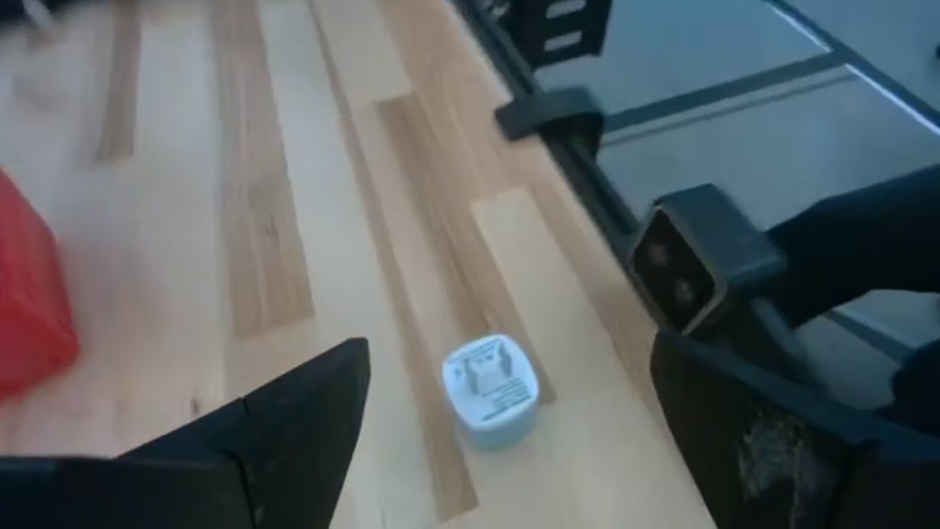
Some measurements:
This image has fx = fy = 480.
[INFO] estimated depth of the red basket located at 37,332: 0.187 meters.
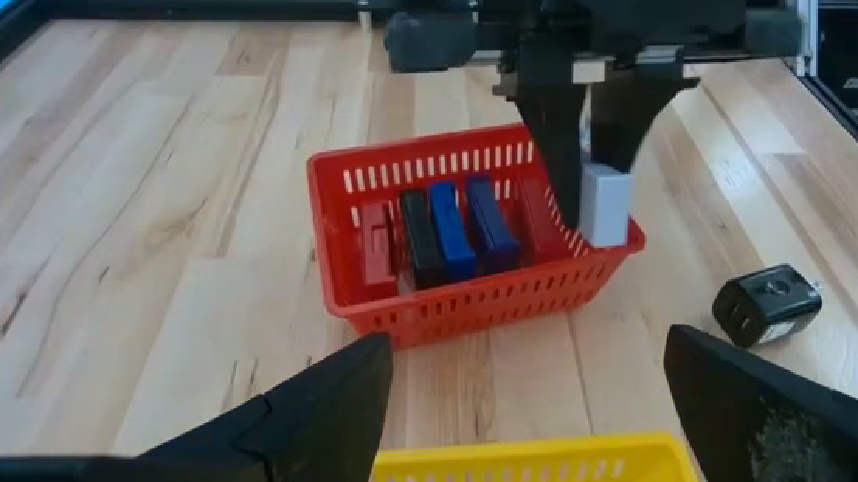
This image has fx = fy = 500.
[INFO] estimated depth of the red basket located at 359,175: 0.287 meters.
